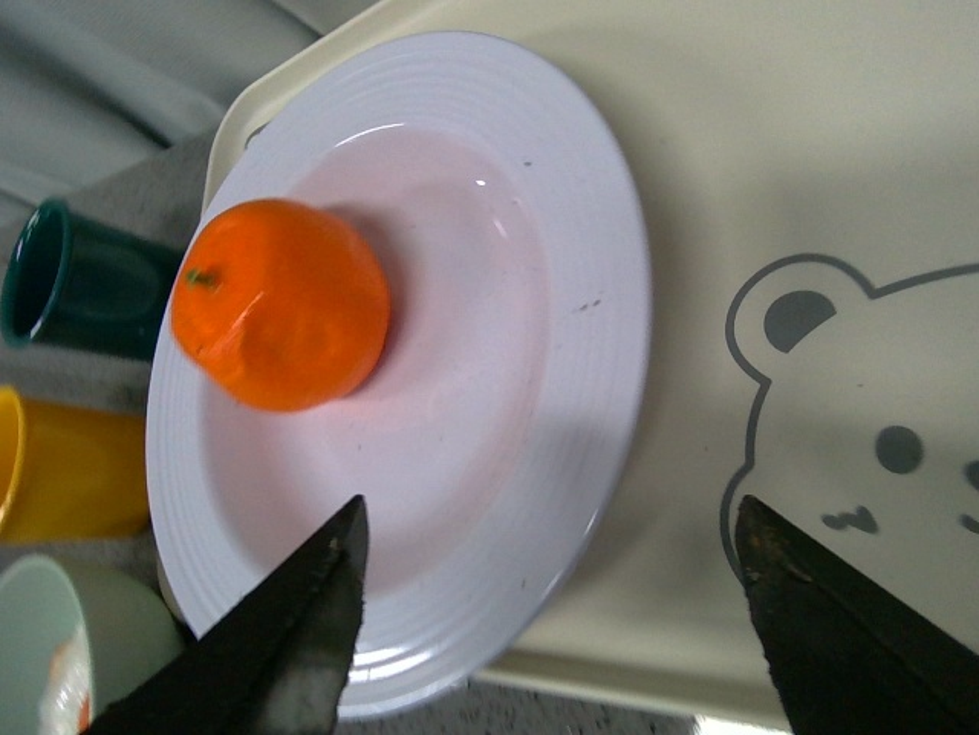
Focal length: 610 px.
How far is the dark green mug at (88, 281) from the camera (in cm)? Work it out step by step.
Physical span ≈ 6.1 cm
Edge pixels: (69, 347), (106, 225)
Span in the image = sqrt((106 - 69)^2 + (347 - 225)^2) = 127 px
Depth = focal length * physical span / span in the image = 610 * 6.1 / 127 = 29.3 cm
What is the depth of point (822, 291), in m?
0.144
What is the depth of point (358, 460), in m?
0.221
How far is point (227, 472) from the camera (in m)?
0.229
